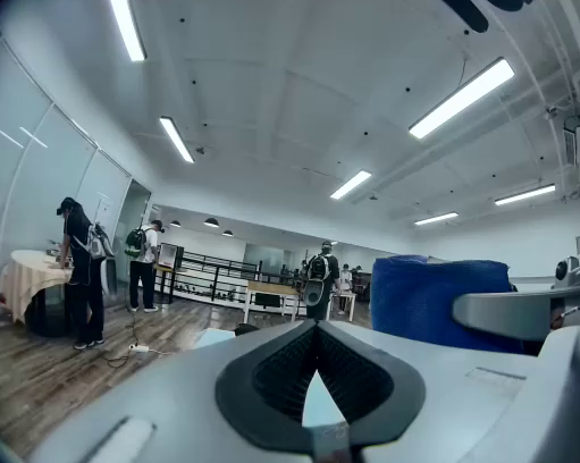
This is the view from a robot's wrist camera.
is the spot at [321, 157] more distant from the lens than the spot at [293, 119]
Answer:
yes
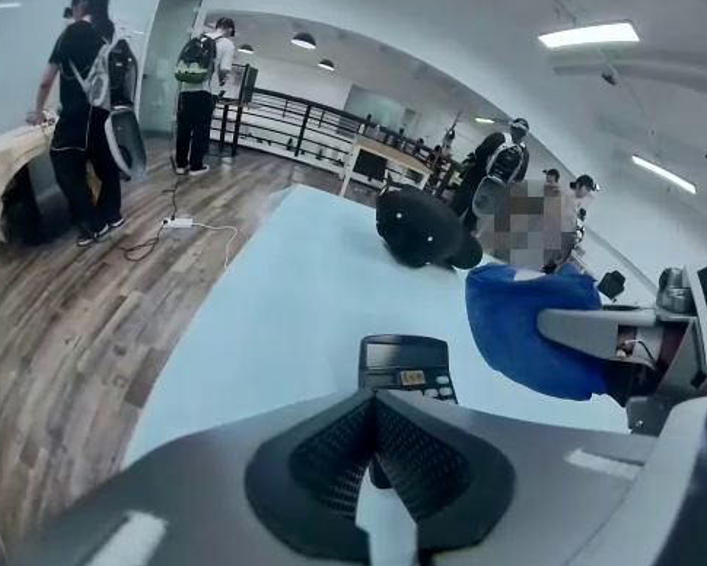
is the spot at [473, 187] more distant from the lens than the spot at [228, 210]
Answer:
yes
